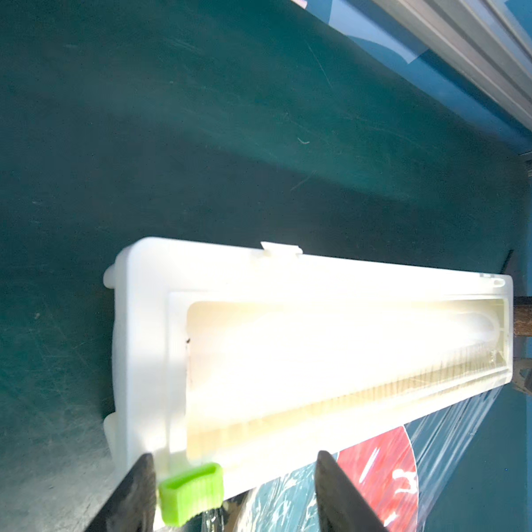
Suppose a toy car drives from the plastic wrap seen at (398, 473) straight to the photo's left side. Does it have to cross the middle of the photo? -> yes
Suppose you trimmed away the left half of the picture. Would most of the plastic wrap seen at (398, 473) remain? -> yes
